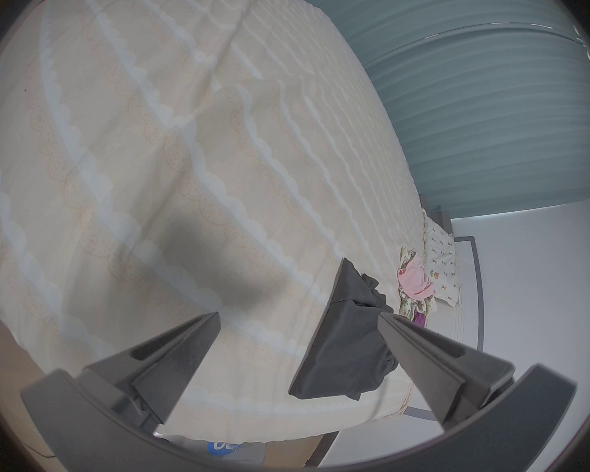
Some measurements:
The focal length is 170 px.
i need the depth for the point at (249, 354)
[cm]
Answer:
14.3 centimeters
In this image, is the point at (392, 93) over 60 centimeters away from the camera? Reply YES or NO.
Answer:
YES
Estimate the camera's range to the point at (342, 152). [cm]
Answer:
31.4 centimeters
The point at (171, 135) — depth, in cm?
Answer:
10.6 centimeters
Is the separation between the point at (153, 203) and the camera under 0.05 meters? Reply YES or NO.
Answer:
NO
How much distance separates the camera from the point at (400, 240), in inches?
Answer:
22.0 inches
